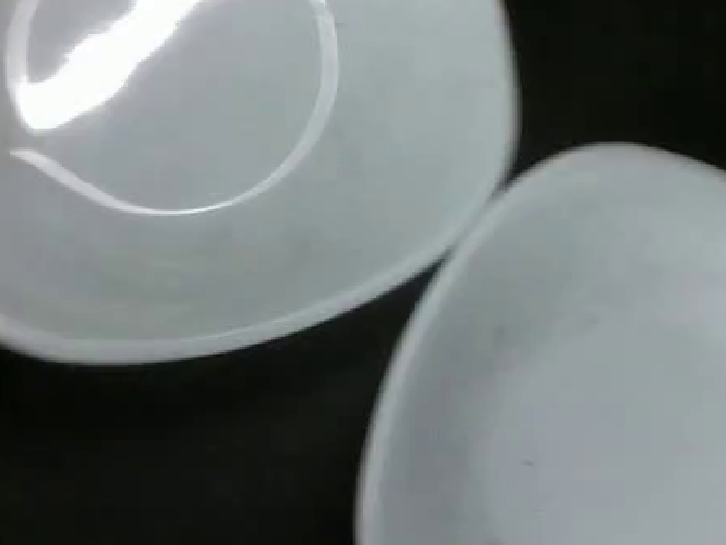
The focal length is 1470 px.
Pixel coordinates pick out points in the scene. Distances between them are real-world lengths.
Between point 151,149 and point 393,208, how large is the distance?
0.164 feet

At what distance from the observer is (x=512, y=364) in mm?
312

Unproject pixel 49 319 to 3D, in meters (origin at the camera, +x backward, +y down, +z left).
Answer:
(-0.275, 0.009, 0.056)

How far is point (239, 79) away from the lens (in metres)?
0.309

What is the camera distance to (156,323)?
0.284m

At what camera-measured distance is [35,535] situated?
0.944 feet

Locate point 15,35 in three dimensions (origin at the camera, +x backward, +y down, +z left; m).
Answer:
(-0.297, -0.047, 0.068)

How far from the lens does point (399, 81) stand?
1.020ft

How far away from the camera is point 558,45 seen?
0.335 meters

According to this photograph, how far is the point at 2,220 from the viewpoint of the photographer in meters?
0.286

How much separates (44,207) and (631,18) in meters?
0.141

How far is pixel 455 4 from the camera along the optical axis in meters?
0.309

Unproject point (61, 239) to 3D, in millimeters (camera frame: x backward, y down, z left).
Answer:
(-291, -6, 58)

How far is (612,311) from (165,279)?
0.316ft

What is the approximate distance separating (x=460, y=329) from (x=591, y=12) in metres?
0.087

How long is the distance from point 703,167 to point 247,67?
3.88 inches

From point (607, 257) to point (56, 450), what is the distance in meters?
0.120

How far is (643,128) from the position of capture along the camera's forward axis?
33.7 cm
